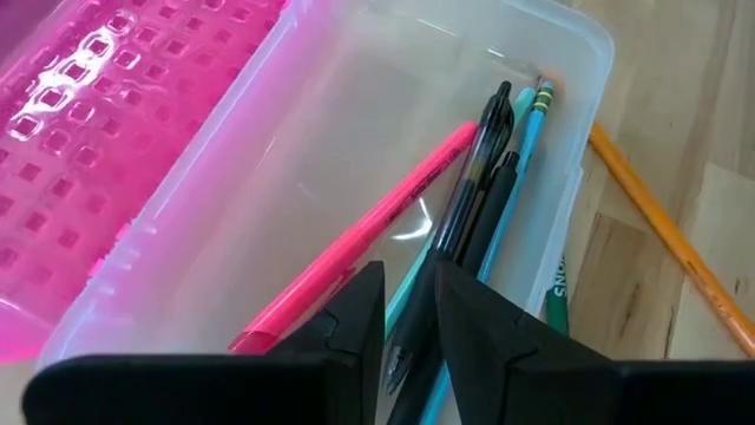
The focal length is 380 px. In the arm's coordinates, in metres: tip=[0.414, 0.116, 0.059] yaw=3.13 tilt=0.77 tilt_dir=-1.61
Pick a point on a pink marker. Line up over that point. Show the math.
Pink marker: at (378, 224)
Going straight down, the gripper lands at: (404, 306)
Error right in the image ≈ -0.010 m
Error up in the image ≈ 0.033 m
Image right, in the arm's axes = (cos(yaw), sin(yaw)) = (cos(3.13), sin(3.13)) = (-1.000, 0.012)
Image up, in the arm's axes = (-sin(yaw), cos(yaw)) = (-0.012, -1.000)
Move = error right * image right + error up * image up = -0.010 * (-1.000, 0.012) + 0.033 * (-0.012, -1.000) = (0.010, -0.033) m
New position = tip + move = (0.414, 0.116) + (0.010, -0.033) = (0.424, 0.083) m
Length of the move = sqrt(0.010^2 + (-0.033)^2) = 0.034 m
Lined up to begin with (within 0.02 m)? 0.034 >= 0.02, so no
